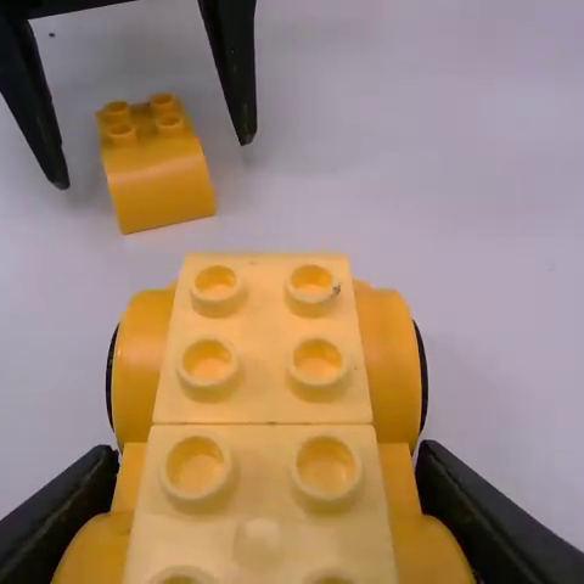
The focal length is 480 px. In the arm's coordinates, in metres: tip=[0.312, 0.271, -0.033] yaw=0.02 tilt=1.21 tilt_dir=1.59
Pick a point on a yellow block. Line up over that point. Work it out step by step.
Yellow block: at (156, 169)
Where the gripper would land: (267, 472)
Gap right in the image: about -0.034 m
Gap up in the image: about 0.094 m
Image right, in the arm's axes = (cos(yaw), sin(yaw)) = (cos(0.02), sin(0.02)) = (1.000, 0.020)
Image up, in the arm's axes = (-sin(yaw), cos(yaw)) = (-0.020, 1.000)
Move = gap right * image right + gap up * image up = -0.034 * (1.000, 0.020) + 0.094 * (-0.020, 1.000) = (-0.036, 0.093) m
Target = tip + move = (0.312, 0.271) + (-0.036, 0.093) = (0.276, 0.364) m
Distance to move = sqrt((-0.036)^2 + 0.093^2) = 0.100 m
Already lined up (within 0.02 m)? 0.100 >= 0.02, so no
